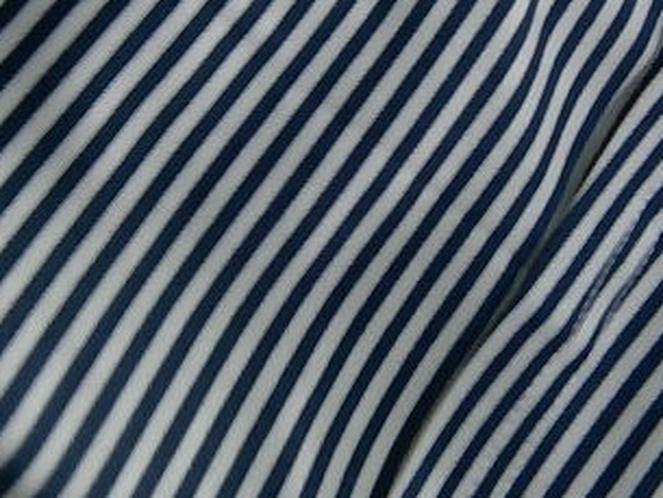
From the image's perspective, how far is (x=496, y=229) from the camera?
0.207m

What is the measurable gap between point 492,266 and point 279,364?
50 mm

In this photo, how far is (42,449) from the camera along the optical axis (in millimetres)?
161

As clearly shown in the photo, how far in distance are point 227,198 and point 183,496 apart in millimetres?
53

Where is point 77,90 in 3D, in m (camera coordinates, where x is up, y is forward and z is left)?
(0.028, 0.174, 0.045)

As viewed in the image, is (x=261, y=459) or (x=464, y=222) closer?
(x=261, y=459)

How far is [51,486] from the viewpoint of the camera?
0.529ft

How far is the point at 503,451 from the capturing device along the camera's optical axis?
0.199m

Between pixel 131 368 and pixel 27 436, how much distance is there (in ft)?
0.069

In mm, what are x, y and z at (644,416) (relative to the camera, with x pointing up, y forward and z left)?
(-34, 206, -63)

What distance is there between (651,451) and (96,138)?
0.125 m

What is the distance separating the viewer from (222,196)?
185 millimetres

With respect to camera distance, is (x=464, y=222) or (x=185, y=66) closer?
(x=185, y=66)

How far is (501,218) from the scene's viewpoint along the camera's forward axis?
20.7cm

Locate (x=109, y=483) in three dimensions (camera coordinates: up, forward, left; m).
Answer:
(-0.039, 0.167, 0.037)

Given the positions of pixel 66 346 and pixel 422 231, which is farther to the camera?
pixel 422 231

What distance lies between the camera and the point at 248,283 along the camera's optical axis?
7.32 inches

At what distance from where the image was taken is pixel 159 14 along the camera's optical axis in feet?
0.596

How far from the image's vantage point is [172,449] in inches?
6.88

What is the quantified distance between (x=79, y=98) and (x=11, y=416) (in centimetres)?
5.5

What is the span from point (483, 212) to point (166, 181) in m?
0.066
